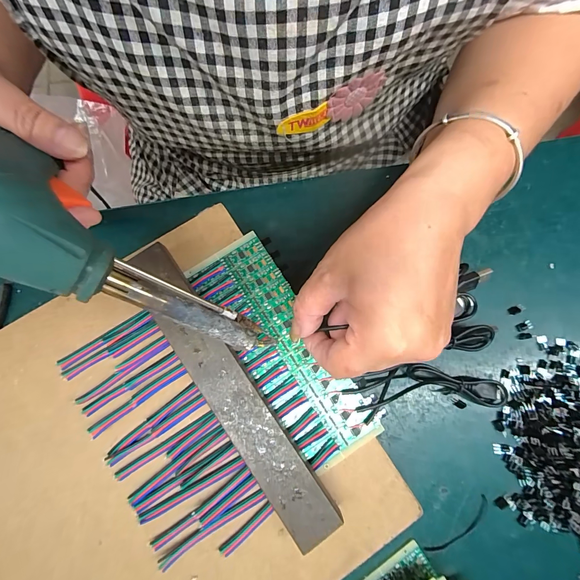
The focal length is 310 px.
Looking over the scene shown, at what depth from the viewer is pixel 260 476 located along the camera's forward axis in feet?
0.615

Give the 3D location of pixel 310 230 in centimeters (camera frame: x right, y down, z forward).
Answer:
(1.8, -5.3, 27.5)

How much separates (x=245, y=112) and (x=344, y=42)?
0.069 metres

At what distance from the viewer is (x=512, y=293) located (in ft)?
0.879

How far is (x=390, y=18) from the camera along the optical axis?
0.155 m

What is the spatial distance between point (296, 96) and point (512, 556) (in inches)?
14.05

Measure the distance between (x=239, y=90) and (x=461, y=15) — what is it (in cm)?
12.2

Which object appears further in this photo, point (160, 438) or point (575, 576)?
point (575, 576)

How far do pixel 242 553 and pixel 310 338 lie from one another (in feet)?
0.465

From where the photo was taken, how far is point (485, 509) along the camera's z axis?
23.8 centimetres

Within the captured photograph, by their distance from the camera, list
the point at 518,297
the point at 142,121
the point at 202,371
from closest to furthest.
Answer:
the point at 202,371
the point at 142,121
the point at 518,297

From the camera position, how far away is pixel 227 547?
0.195m

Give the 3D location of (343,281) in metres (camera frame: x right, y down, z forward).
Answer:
(0.029, -0.004, 0.168)

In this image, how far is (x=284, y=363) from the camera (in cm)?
21.7

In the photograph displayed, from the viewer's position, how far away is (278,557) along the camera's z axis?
198 mm

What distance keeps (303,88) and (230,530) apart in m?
0.276

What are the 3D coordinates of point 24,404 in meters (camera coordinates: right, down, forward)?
(-0.179, 0.077, 0.211)

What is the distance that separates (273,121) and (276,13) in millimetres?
58

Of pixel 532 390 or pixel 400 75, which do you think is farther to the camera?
pixel 532 390

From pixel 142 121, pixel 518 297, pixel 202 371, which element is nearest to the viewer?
pixel 202 371

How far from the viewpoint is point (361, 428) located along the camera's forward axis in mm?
209

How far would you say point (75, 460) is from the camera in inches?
8.02

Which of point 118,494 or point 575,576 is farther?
point 575,576
